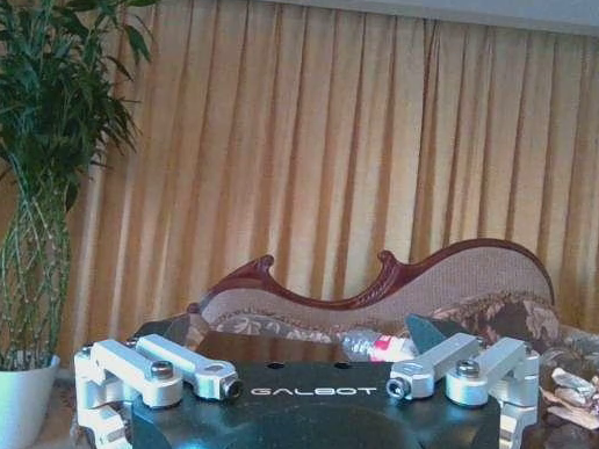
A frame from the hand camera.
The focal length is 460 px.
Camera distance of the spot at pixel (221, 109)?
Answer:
2653 millimeters
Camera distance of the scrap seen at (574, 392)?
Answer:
727 millimeters
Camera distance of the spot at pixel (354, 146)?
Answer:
2703 millimeters
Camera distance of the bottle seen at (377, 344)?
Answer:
816 millimeters
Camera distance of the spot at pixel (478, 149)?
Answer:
2777 millimeters
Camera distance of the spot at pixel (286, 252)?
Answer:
2681 millimeters
